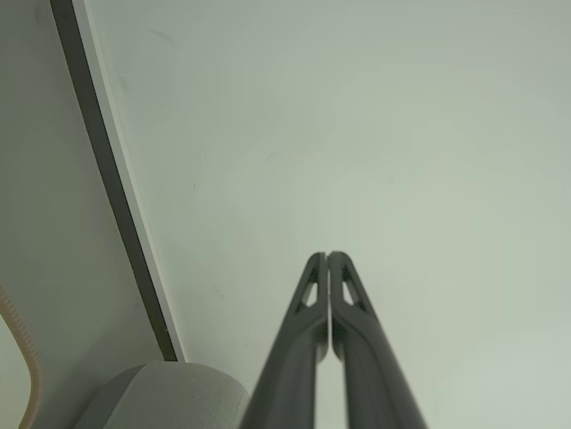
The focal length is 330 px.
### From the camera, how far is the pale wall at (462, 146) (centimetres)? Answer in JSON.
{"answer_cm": 61.6}

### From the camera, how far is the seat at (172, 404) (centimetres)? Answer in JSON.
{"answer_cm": 62.7}

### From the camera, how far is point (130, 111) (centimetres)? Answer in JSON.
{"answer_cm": 68.2}

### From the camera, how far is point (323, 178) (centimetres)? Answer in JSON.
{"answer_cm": 68.5}

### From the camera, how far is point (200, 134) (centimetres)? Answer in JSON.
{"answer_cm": 68.2}

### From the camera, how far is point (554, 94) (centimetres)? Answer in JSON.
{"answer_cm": 55.3}

